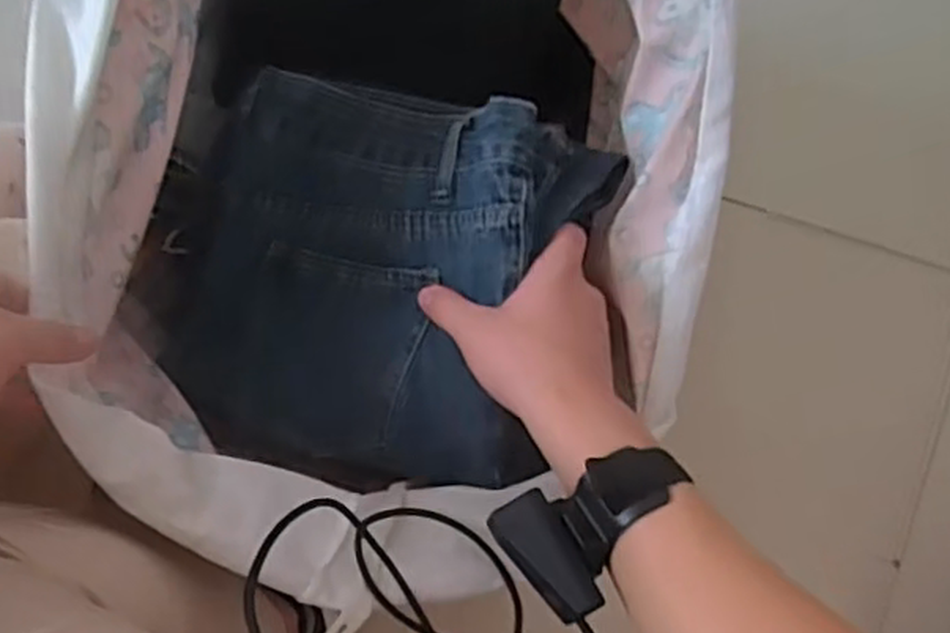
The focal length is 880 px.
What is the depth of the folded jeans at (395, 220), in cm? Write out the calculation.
Edge pixels: (430, 101), (328, 483)
True size ≈ 27.0 cm
Size in the image = √((430 − 328)² + (483 − 101)²) = 395 px
Depth = focal length × true size / size in the image = 880 × 27.0 / 395 = 60.2 cm
